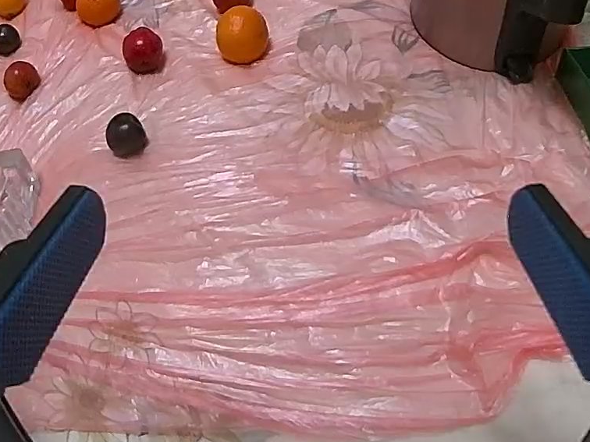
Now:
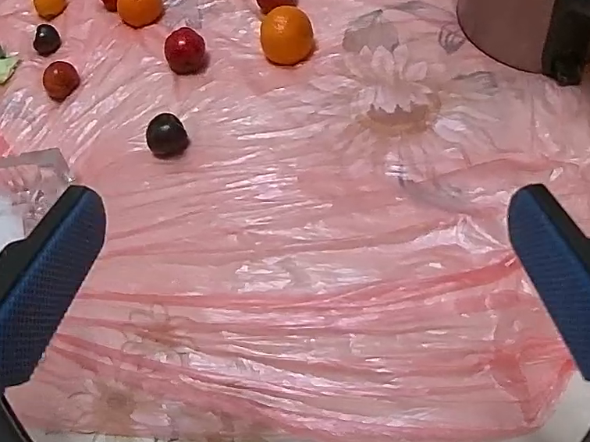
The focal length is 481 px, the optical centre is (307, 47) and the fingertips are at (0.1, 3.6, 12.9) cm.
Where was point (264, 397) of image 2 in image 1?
[230, 391]
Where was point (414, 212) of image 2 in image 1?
[368, 208]
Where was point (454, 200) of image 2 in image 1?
[407, 196]
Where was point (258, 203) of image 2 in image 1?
[216, 201]
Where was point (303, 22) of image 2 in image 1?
[259, 22]
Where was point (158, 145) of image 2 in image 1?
[118, 144]
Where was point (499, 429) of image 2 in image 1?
[457, 417]
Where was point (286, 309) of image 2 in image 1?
[245, 304]
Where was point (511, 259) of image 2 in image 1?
[464, 254]
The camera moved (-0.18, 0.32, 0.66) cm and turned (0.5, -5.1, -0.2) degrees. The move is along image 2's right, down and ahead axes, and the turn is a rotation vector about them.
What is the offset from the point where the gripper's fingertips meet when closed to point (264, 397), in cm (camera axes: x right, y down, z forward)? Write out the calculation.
Same point in image 1: (230, 391)
Lens distortion: too large to triangulate
Estimated depth ≈ 16.6 cm
Right of the camera ≈ -1.8 cm
Down from the camera ≈ 15.1 cm
Offset = (right, down, depth) − fingertips = (-1.8, 15.1, 16.6) − (0.1, 3.6, 12.9) = (-1.9, 11.5, 3.7) cm
Between the fingers? no
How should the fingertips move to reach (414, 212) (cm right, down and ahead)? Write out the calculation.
Same point in image 1: (368, 208)
Lens distortion: small
With the camera's turn undone = (368, 208) rotated by (-0.5, 5.1, 0.2) degrees = (412, 216)
Shift in y = 216 − 212 = 4 px, too small to triangulate
Estimated depth ≈ 24.0 cm
Right of the camera ≈ 5.7 cm
Down from the camera ≈ 8.7 cm
Offset = (right, down, depth) − fingertips = (5.7, 8.7, 24.0) − (0.1, 3.6, 12.9) = (5.6, 5.1, 11.1) cm
Between the fingers? no
